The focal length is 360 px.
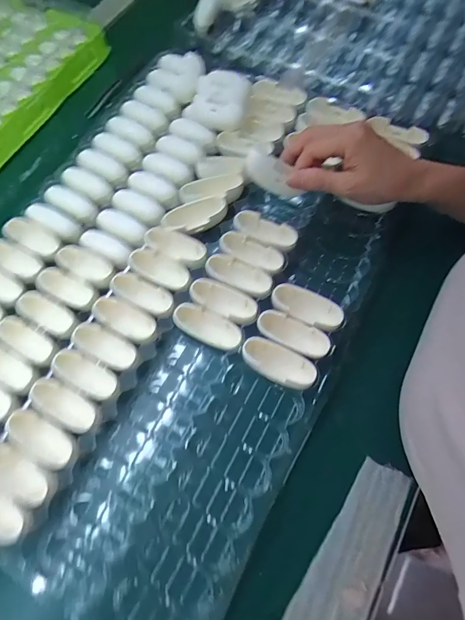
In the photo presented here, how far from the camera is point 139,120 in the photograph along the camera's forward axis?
47.5 centimetres

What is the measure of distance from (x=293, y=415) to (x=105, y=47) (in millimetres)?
587

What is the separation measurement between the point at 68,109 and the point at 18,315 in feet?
1.09

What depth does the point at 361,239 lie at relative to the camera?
0.40 m

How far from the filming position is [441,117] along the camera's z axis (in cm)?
46.2

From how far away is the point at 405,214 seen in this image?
0.38 m

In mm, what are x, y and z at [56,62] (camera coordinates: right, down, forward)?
(-253, -357, 523)

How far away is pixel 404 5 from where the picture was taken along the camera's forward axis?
0.55m

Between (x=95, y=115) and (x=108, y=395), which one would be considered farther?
(x=95, y=115)

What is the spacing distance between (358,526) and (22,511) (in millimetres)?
273

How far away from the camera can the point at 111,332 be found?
35.1 centimetres

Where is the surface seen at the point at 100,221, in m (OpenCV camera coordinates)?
(-0.151, -0.101, 0.416)

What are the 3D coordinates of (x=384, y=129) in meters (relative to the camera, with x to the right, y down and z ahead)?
(0.182, -0.215, 0.434)

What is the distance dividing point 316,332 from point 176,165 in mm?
259

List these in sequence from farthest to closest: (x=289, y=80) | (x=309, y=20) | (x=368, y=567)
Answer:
(x=309, y=20) → (x=289, y=80) → (x=368, y=567)

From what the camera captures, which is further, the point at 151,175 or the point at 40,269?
the point at 151,175

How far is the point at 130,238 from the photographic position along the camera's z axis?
0.41 metres

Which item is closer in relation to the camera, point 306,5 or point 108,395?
point 108,395

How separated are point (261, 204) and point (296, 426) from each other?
0.812 ft

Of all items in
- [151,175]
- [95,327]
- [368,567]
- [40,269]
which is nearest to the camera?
[368,567]

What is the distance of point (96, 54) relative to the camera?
537 mm

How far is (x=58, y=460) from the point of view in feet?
1.01

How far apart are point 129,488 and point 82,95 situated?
535 millimetres
